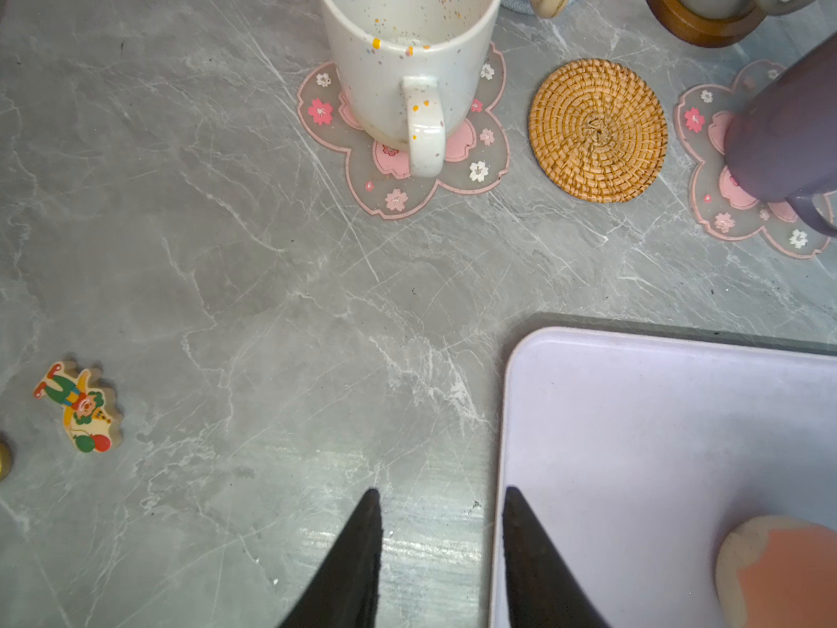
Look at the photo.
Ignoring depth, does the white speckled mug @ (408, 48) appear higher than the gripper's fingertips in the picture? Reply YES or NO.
YES.

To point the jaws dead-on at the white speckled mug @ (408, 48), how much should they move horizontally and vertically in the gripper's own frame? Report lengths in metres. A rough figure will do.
The alignment correction needed for the white speckled mug @ (408, 48) in the gripper's own frame is 0.02 m to the left and 0.11 m up.

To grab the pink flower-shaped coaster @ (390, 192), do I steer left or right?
Left!

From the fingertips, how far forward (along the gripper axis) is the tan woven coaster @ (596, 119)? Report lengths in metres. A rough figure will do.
The tan woven coaster @ (596, 119): 0.24 m.

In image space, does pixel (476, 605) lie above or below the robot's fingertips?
In the photo, pixel (476, 605) is below the robot's fingertips.

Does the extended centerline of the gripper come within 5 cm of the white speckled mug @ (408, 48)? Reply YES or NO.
NO

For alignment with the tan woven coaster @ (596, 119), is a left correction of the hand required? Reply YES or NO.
NO

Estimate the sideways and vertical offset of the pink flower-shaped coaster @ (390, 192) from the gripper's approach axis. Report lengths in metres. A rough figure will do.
You'd move 0.04 m to the left and 0.04 m up.

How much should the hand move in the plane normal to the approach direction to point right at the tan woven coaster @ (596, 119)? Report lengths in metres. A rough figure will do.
The sideways and vertical offset from the gripper's axis to the tan woven coaster @ (596, 119) is 0.12 m to the right and 0.09 m up.

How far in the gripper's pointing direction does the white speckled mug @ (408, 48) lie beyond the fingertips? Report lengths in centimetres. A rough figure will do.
It's 13 cm.

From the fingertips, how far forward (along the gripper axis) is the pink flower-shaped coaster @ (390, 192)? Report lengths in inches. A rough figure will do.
I'd say 8 in.

